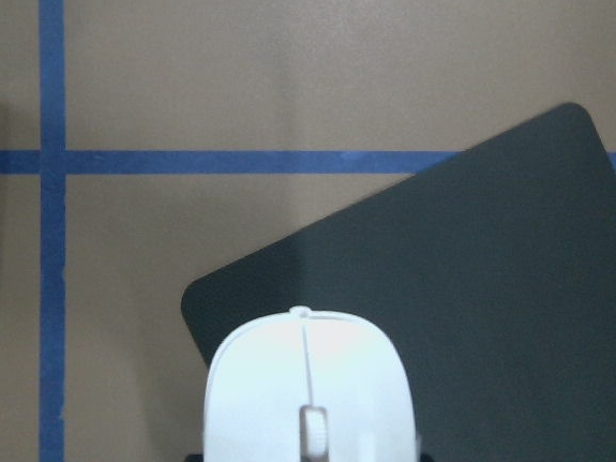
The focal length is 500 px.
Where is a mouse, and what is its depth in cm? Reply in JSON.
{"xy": [308, 386], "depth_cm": 14.0}
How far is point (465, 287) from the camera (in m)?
0.226
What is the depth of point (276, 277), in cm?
21.6
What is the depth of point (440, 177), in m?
0.226
